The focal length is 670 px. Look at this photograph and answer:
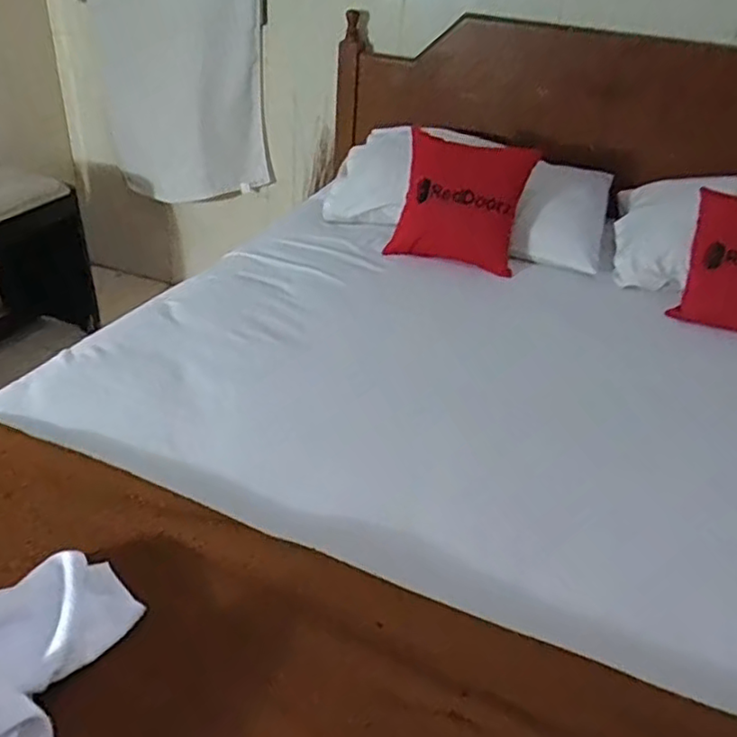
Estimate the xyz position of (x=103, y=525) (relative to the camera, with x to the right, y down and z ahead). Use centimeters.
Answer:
(-28.4, 16.9, 71.8)

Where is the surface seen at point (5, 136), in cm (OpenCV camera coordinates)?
(-115.2, -73.7, 212.8)

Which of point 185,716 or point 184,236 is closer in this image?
point 185,716

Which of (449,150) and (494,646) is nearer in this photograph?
(494,646)

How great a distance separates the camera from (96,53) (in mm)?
2182

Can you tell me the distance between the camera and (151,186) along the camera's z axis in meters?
2.288

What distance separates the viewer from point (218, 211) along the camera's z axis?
229.0cm

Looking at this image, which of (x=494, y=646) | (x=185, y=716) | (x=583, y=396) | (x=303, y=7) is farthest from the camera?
(x=303, y=7)

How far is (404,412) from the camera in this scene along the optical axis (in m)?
1.146

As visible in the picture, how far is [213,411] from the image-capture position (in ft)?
3.132

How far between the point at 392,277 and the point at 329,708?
3.092ft

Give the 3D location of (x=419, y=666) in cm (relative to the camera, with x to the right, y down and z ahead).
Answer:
(4.6, 26.9, 60.4)

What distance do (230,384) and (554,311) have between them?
0.696m

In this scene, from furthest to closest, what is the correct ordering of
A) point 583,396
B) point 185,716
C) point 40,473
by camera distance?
point 583,396 > point 40,473 > point 185,716

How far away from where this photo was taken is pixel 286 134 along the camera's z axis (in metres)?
2.057

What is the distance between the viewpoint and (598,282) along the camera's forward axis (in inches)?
55.69

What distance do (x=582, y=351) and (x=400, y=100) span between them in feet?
3.630

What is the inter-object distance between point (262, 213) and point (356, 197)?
0.749 metres

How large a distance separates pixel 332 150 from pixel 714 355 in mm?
1207

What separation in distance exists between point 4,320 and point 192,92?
2.922 ft

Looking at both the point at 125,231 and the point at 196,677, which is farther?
the point at 125,231

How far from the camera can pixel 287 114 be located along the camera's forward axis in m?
2.027

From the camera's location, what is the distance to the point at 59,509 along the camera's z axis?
29.01 inches
